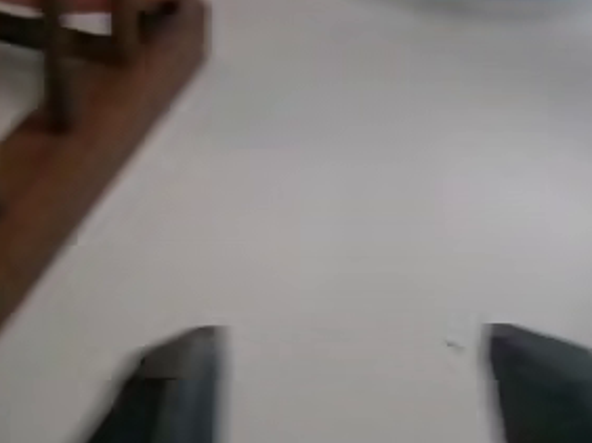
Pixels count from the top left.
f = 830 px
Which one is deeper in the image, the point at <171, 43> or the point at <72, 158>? point at <171, 43>
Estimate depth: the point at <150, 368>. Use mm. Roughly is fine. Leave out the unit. 88
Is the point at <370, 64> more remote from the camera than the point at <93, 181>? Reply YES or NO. YES
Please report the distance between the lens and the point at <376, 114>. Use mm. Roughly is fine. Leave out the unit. 286
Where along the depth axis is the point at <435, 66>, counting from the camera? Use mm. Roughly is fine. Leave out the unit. 315
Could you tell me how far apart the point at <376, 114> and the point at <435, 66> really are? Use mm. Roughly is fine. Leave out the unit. 44
